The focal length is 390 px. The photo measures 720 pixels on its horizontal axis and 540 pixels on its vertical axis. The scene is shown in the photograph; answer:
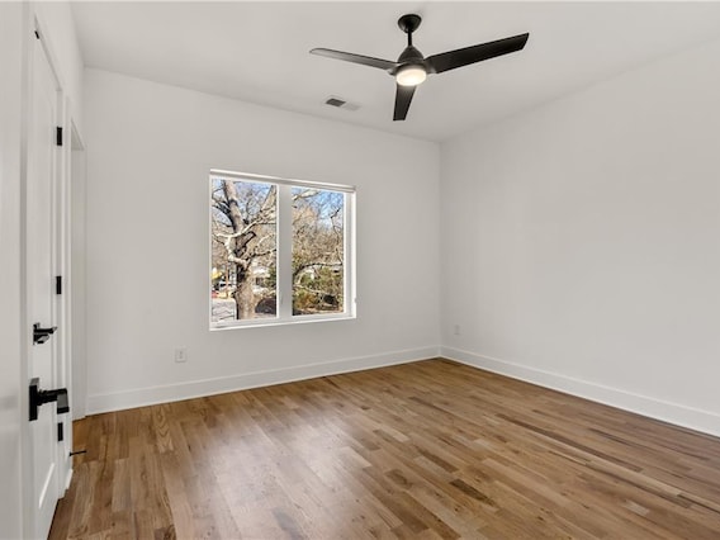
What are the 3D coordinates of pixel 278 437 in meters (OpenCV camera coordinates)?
(-0.56, 1.14, 2.63)

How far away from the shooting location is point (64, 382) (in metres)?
1.89

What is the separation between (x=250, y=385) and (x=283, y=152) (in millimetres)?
2309

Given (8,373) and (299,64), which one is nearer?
(8,373)

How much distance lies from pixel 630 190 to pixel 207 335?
12.5 ft

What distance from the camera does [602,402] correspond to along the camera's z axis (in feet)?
11.2

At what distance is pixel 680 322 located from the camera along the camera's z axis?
119 inches

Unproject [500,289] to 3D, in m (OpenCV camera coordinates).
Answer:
(1.52, 0.21, 4.34)

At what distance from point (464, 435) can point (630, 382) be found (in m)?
1.59

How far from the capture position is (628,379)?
3288mm

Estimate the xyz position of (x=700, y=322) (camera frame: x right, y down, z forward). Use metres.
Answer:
(2.44, 0.38, 2.92)

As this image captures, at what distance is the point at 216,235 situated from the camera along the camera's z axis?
364cm

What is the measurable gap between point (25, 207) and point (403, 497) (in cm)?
199

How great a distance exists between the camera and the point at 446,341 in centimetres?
497

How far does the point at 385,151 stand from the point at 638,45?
95.0 inches

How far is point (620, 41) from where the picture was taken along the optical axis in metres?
2.83

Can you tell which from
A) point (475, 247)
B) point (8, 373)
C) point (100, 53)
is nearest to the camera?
point (8, 373)

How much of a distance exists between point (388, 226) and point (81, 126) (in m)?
3.06

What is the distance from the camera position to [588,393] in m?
3.52

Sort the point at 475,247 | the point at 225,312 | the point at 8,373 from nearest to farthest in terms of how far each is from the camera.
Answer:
1. the point at 8,373
2. the point at 225,312
3. the point at 475,247

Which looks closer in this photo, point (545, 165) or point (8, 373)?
point (8, 373)

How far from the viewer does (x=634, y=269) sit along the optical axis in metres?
3.26

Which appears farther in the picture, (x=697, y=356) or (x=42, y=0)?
(x=697, y=356)
